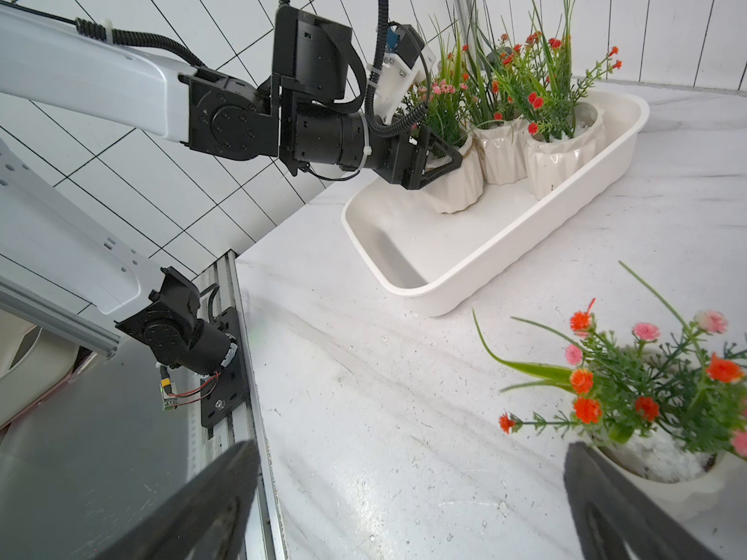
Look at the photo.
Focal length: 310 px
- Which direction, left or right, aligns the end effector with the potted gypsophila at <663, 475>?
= right
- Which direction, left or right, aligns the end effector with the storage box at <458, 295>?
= right
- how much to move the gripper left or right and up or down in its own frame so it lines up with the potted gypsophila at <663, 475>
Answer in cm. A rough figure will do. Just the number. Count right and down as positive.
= (13, 7)
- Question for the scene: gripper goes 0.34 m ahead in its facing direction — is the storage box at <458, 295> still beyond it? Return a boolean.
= False
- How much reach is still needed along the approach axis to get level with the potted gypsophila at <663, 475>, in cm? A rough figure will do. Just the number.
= 4
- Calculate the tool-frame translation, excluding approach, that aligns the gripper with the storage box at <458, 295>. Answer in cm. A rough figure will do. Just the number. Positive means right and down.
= (5, 9)
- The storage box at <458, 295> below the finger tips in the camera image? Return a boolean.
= False
